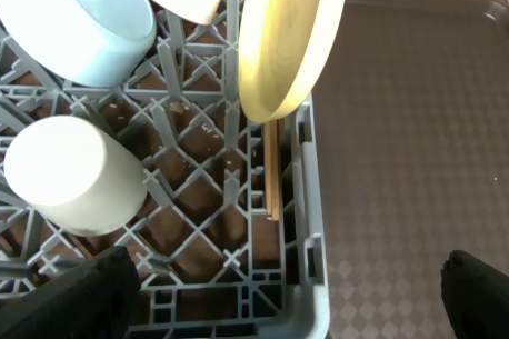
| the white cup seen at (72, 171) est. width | 6.2cm |
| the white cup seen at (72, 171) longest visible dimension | 9.9cm |
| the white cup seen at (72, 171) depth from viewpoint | 21.8cm |
